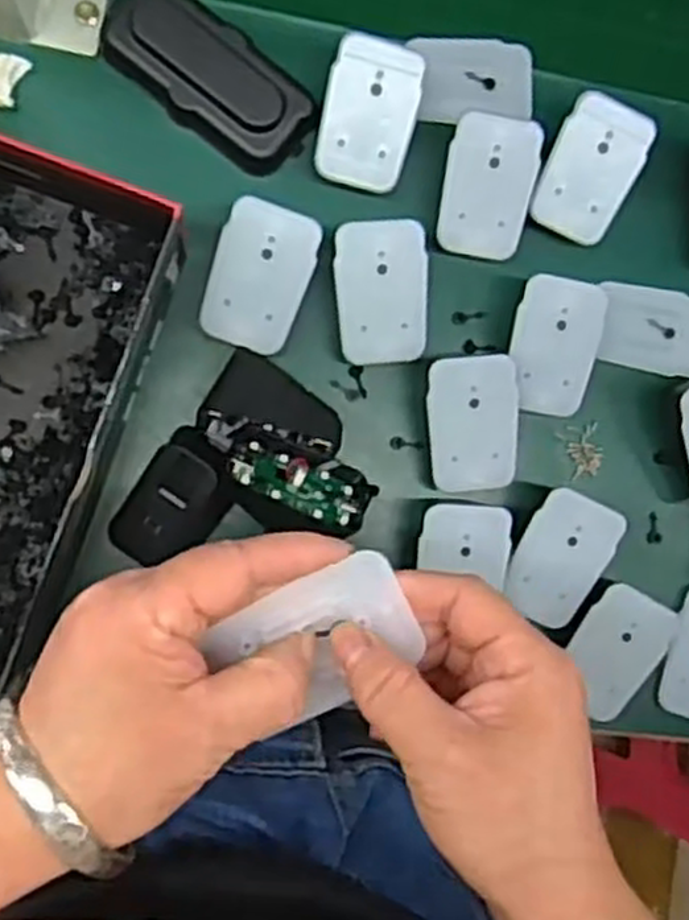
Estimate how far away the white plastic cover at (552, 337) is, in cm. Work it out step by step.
Edges: (566, 278), (537, 414)
True size: about 7.1 cm
Apparent size = sqrt((566 - 537)^2 + (414 - 278)^2) = 139 px
Focal length: about 970 px
Distance from the camera = focal length * true size / apparent size = 970 * 7.1 / 139 = 49.5 cm
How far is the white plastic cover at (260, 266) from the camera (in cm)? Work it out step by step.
Edges: (284, 207), (233, 346)
True size: about 7.1 cm
Apparent size = sqrt((284 - 233)^2 + (346 - 207)^2) = 148 px
Distance from the camera = focal length * true size / apparent size = 970 * 7.1 / 148 = 46.5 cm
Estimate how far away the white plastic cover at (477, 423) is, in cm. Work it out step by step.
Edges: (472, 356), (472, 492)
True size: about 6.9 cm
Apparent size = 492 - 356 = 136 px
Distance from the camera = focal length * true size / apparent size = 970 * 6.9 / 136 = 49.2 cm
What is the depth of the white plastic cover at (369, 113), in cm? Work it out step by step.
Edges: (386, 39), (349, 187)
True size: about 7.5 cm
Apparent size = sqrt((386 - 349)^2 + (187 - 39)^2) = 153 px
Distance from the camera = focal length * true size / apparent size = 970 * 7.5 / 153 = 47.5 cm
